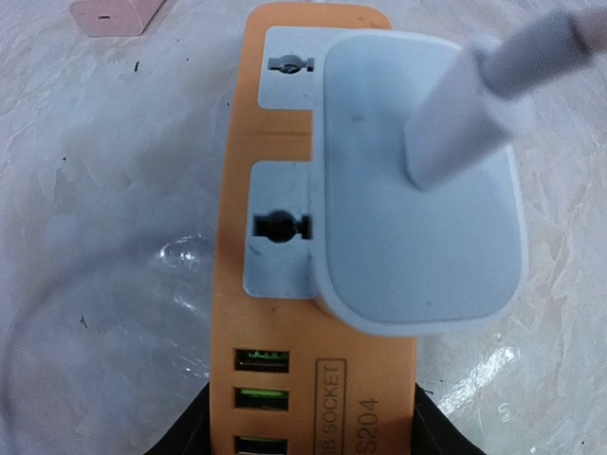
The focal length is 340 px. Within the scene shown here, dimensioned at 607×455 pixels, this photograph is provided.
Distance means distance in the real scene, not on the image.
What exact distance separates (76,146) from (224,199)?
91 millimetres

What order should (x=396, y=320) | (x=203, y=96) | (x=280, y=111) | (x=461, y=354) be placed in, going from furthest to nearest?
(x=203, y=96) > (x=461, y=354) > (x=280, y=111) > (x=396, y=320)

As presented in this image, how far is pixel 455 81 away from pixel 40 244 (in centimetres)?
14.6

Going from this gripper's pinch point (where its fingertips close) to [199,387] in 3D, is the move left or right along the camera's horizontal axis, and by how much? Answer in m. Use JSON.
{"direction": "left", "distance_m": 0.035}

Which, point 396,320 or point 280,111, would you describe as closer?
point 396,320

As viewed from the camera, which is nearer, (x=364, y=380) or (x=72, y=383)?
(x=364, y=380)

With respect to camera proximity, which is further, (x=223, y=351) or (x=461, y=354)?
(x=461, y=354)

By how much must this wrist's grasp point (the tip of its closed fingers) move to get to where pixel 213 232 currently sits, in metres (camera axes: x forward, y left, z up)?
(0.016, 0.032, 0.049)

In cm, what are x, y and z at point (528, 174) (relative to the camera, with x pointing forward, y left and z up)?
(12.4, -9.9, 2.3)

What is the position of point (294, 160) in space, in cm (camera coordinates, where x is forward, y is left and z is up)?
(8.0, 0.2, 1.6)

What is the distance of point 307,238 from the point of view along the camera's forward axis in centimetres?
7.8

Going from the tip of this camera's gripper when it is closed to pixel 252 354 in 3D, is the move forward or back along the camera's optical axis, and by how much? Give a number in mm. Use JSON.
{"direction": "back", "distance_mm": 23}

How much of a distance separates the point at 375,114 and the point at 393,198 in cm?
1.9

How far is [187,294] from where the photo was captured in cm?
10.5

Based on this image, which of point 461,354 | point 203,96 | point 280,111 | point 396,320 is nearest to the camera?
point 396,320

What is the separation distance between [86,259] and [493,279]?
0.127 m

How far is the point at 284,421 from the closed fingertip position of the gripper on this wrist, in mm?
29

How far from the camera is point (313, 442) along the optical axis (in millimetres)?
66

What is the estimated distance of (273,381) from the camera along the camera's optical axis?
6.9 cm

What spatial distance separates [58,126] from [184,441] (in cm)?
13.9

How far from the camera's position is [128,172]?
11.5 centimetres

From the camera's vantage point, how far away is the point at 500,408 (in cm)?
9.9

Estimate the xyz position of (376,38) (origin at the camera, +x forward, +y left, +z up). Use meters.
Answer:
(0.070, -0.017, 0.046)

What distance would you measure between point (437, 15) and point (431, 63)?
115mm

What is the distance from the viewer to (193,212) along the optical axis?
0.367 ft

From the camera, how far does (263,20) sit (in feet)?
0.298

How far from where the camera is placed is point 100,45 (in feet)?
0.430
